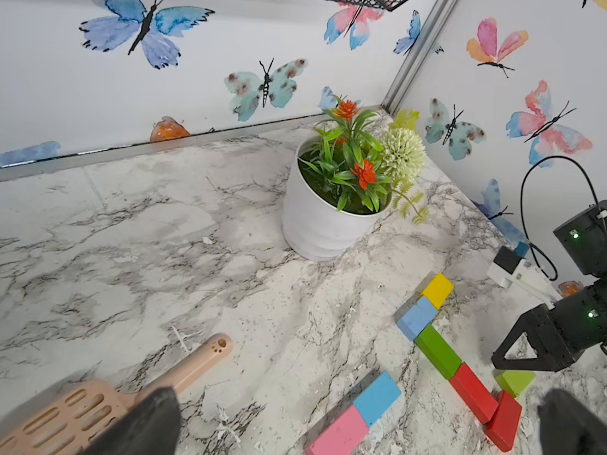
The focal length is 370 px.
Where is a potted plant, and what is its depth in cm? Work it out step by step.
Pixel: (353, 171)
Opposite edges: (350, 101), (355, 242)
Size in pixels = √((355 - 350)² + (242 - 101)²) = 141 px
Actual size ≈ 15.7 cm
Depth = focal length × actual size / size in pixels = 370 × 15.7 / 141 = 41.2 cm
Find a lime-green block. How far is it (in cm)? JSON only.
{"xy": [430, 341], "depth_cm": 47.3}
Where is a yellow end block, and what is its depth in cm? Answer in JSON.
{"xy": [437, 290], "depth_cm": 53.7}
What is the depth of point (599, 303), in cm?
40.2
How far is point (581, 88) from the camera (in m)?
0.67
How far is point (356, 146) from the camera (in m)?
0.40
